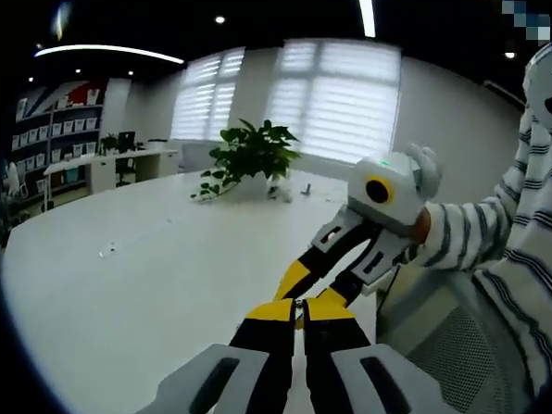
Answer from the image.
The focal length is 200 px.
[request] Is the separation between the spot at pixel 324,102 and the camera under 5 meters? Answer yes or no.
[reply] yes
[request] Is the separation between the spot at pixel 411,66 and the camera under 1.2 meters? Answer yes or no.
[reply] no
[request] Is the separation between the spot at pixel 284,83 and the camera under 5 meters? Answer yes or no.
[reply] yes
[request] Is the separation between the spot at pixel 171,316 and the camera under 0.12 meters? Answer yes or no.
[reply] no
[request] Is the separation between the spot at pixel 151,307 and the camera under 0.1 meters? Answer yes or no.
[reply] no
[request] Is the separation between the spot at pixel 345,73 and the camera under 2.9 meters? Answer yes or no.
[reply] yes
